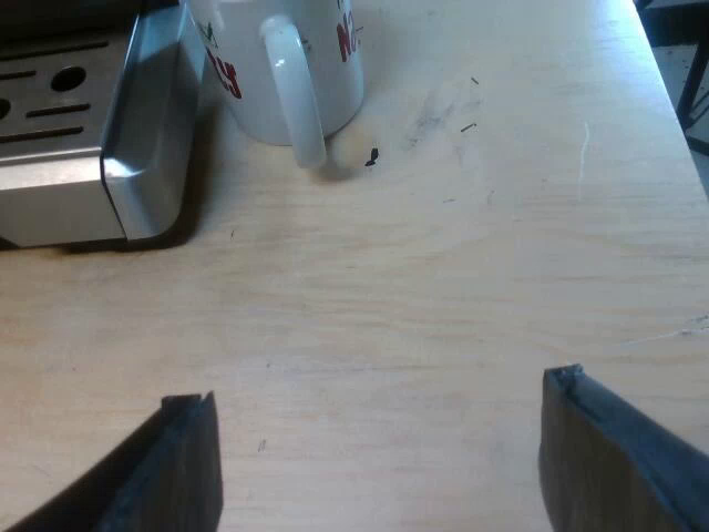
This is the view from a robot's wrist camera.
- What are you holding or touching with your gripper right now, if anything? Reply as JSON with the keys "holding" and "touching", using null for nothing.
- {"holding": null, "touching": null}
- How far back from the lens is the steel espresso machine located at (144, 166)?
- 0.321 metres
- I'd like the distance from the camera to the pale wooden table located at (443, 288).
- 0.321 metres
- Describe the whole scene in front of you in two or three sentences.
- I'm looking down at a pale wooden tabletop with a few scuffs and small dark specks on it. Towards the back, a white mug with red lettering stands next to a silver metal appliance with a slotted tray, and both are cut off by the edge of the view. My two dark gripper fingers show at the bottom corners, spread apart.
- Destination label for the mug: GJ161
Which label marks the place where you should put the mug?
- GJ161
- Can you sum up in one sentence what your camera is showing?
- A white mug with red lettering stands beside a metal appliance with a slotted tray on a pale wooden surface, with two dark gripper fingers in the foreground.
